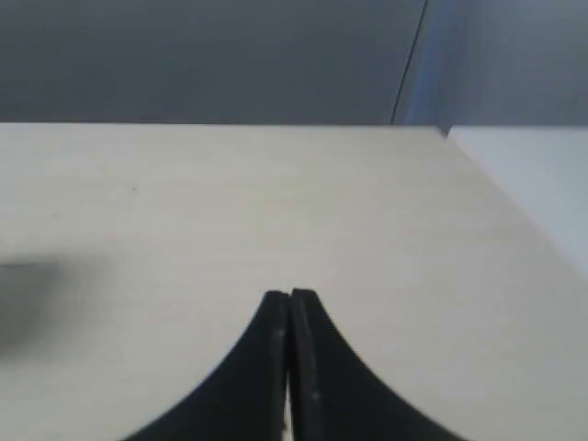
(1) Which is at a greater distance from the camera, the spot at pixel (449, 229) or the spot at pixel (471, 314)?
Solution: the spot at pixel (449, 229)
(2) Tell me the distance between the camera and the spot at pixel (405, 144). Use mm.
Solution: 660 millimetres
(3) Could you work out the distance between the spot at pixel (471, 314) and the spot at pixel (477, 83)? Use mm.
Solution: 608 millimetres
